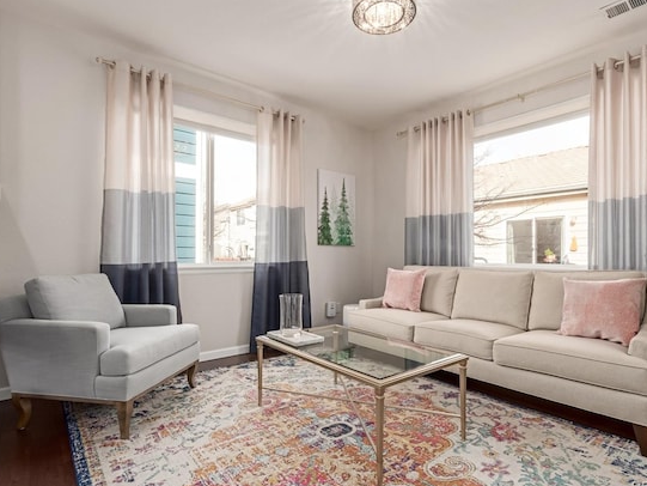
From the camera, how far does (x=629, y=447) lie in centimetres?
191

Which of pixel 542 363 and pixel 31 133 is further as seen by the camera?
pixel 31 133

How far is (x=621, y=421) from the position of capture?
7.35 ft

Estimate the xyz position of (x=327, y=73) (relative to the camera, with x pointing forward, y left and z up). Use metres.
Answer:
(3.42, -0.03, 1.47)

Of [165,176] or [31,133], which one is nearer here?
[31,133]

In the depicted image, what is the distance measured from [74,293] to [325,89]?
269 cm

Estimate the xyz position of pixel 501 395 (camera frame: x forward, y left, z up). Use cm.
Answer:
(263, -119, -102)

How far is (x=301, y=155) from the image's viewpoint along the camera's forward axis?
4.07m

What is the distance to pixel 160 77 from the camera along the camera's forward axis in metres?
3.15

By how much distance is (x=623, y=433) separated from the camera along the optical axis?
6.73ft

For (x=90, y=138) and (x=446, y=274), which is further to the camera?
(x=446, y=274)

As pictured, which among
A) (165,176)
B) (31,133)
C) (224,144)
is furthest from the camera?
(224,144)

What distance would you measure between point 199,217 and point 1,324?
1787mm

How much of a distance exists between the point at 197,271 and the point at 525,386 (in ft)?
8.55

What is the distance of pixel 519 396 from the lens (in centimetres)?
261

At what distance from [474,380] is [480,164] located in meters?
2.11

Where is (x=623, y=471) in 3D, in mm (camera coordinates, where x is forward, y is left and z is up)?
(1710, -1307, -991)

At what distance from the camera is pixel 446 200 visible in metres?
3.84

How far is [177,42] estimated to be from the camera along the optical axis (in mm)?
2946

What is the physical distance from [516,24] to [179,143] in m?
2.80

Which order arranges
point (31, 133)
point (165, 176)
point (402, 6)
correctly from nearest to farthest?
point (402, 6) < point (31, 133) < point (165, 176)

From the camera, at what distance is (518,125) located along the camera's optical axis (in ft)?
11.6

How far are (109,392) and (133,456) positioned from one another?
351 millimetres
